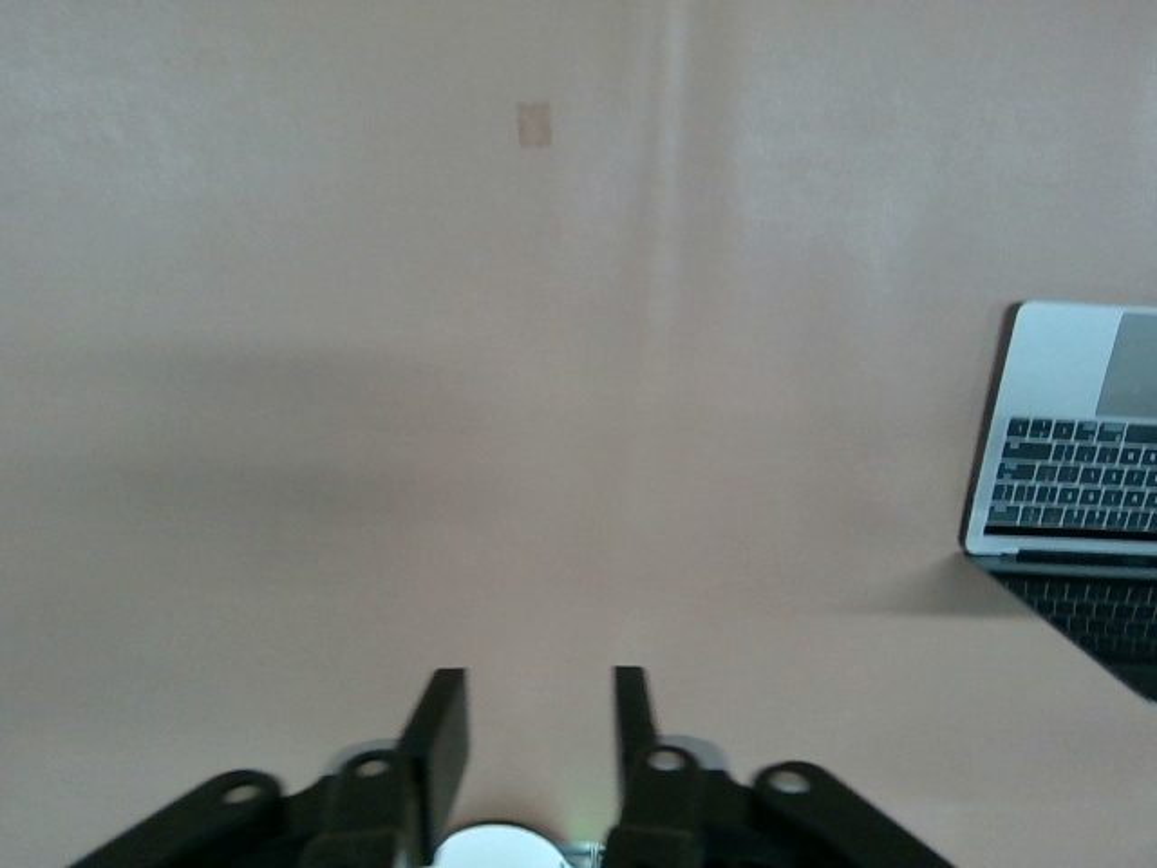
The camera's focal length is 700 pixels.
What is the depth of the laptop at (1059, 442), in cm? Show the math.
Real span ≈ 24.7 cm
Edge pixels: (1059, 302), (1059, 630)
Span in the image = 630 - 302 = 328 px
Distance from the camera = focal length × real span / span in the image = 700 × 24.7 / 328 = 52.7 cm
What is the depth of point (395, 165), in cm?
49.8
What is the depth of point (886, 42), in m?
0.486
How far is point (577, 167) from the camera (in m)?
0.502
